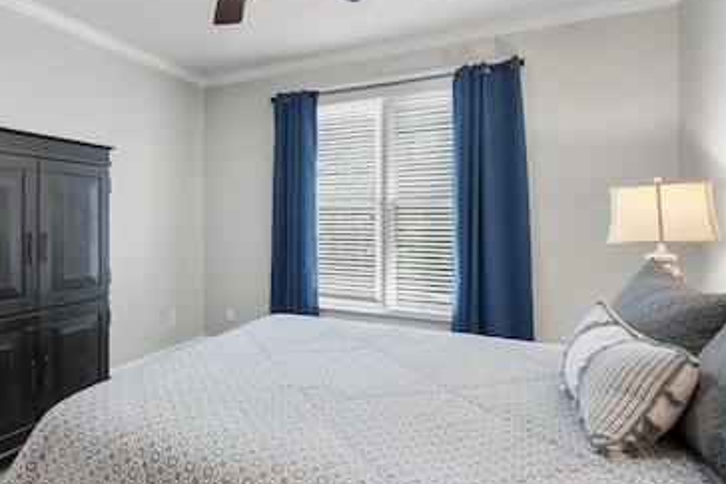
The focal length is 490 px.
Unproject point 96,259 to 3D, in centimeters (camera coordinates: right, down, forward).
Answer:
(-165, 11, 277)

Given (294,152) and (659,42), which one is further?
(294,152)

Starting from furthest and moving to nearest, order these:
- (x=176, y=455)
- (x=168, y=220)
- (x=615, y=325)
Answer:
(x=168, y=220) > (x=615, y=325) > (x=176, y=455)

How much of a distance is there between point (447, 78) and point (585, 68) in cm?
86

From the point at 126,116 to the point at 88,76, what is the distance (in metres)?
0.43

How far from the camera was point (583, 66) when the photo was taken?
11.6 ft

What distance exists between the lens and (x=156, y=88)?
3862mm

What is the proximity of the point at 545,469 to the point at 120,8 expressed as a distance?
326 centimetres

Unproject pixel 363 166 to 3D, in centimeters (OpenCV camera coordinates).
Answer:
(-4, -63, 408)

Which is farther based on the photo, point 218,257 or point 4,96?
point 218,257

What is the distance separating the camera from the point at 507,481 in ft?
3.83

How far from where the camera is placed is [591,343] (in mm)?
1687

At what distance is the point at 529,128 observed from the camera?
3627 millimetres

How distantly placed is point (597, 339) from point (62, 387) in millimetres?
2585

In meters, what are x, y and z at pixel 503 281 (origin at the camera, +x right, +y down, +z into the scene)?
(0.90, 0.26, 3.61)

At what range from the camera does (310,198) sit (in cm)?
408

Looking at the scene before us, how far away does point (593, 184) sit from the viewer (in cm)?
355

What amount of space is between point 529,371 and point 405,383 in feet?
1.62

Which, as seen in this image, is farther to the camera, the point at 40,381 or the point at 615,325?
the point at 40,381

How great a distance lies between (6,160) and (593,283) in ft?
11.8

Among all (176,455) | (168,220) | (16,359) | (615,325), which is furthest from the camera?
(168,220)

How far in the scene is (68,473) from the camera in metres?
1.22

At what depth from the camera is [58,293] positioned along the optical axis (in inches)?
98.4
